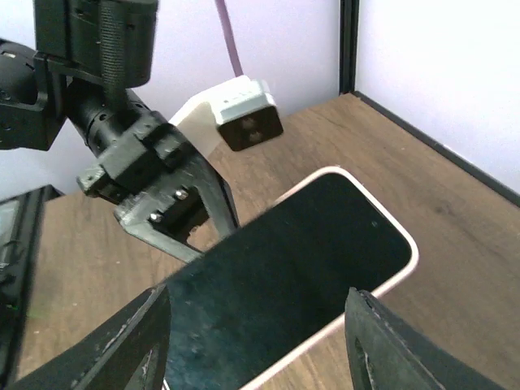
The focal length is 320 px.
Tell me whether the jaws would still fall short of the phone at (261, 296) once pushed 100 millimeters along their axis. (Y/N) N
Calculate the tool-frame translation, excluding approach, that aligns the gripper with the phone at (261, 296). left by 1 millimeter, down by 47 millimeters
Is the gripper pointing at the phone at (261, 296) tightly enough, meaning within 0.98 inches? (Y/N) N
